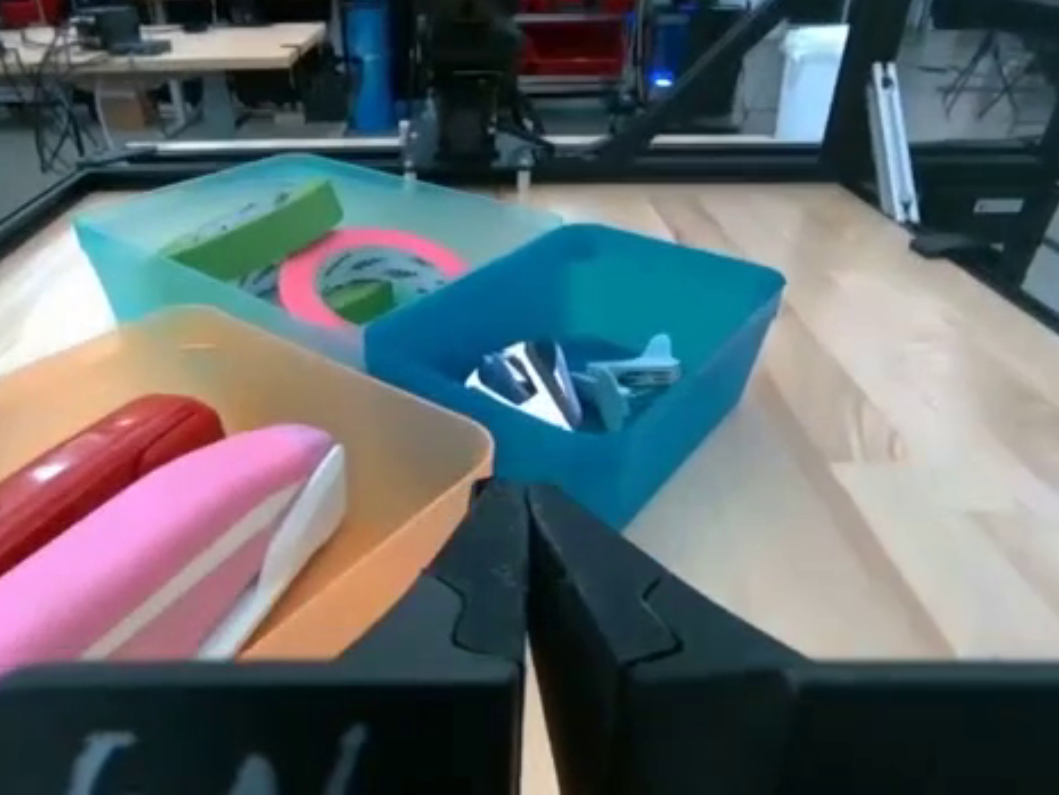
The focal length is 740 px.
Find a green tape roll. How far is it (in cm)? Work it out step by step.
Location: (267, 228)
Endpoints: (191, 265), (336, 199)
Size in pixels = √((336 - 191)² + (265 - 199)²) = 159 px
Actual size ≈ 9.3 cm
Distance = focal length × actual size / size in pixels = 740 × 9.3 / 159 = 43.3 cm
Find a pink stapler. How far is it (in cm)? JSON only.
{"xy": [158, 582], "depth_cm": 20.5}
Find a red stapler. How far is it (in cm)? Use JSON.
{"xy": [158, 429], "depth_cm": 28.8}
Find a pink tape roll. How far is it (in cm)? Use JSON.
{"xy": [399, 251], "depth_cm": 44.3}
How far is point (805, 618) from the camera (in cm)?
26.4
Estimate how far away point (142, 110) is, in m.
3.380
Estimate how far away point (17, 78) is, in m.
1.866
